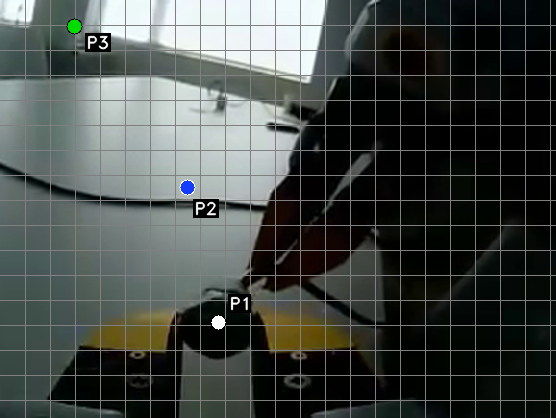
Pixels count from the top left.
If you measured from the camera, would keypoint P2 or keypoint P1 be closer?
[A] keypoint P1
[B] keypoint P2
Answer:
[A] keypoint P1
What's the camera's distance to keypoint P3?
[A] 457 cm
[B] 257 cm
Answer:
[B] 257 cm
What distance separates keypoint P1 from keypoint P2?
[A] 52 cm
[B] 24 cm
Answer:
[A] 52 cm
